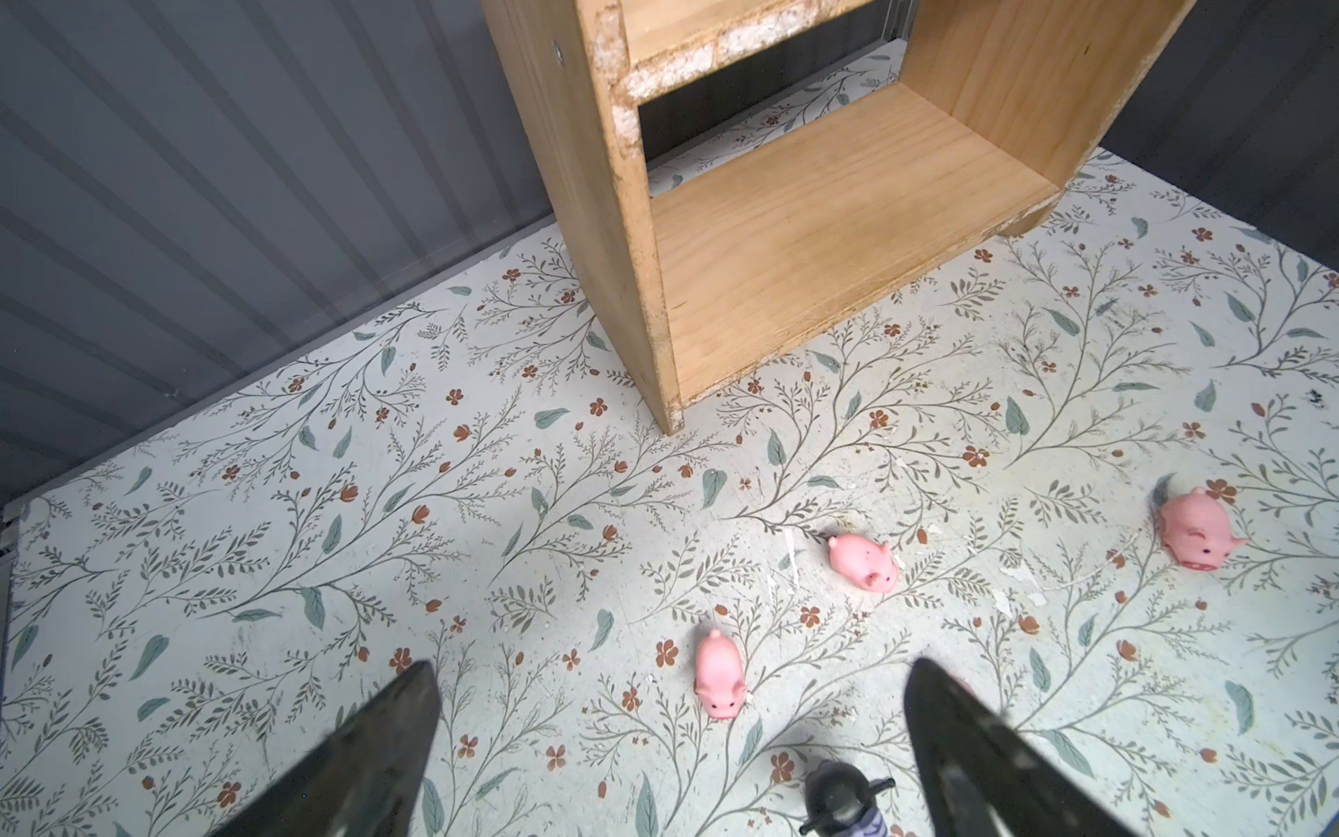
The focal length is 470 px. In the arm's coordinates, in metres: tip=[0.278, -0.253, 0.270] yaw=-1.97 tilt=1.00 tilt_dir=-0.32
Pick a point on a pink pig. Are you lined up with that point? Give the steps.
Pink pig: at (1197, 527)
Spot straight below the gripper: (710, 706)
Gap right in the image ~ 0.327 m
Gap up in the image ~ 0.091 m
Image right, in the arm's axes = (cos(yaw), sin(yaw)) = (cos(-1.97), sin(-1.97)) = (-0.389, -0.921)
Image up, in the arm's axes = (-sin(yaw), cos(yaw)) = (0.921, -0.389)
Move = gap right * image right + gap up * image up = 0.327 * (-0.389, -0.921) + 0.091 * (0.921, -0.389) = (-0.043, -0.337) m
Target = tip + move = (0.278, -0.253) + (-0.043, -0.337) = (0.235, -0.590) m
Distance to move = sqrt((-0.043)**2 + (-0.337)**2) = 0.340 m
Lined up (within 0.02 m)? 0.340 >= 0.02, so no
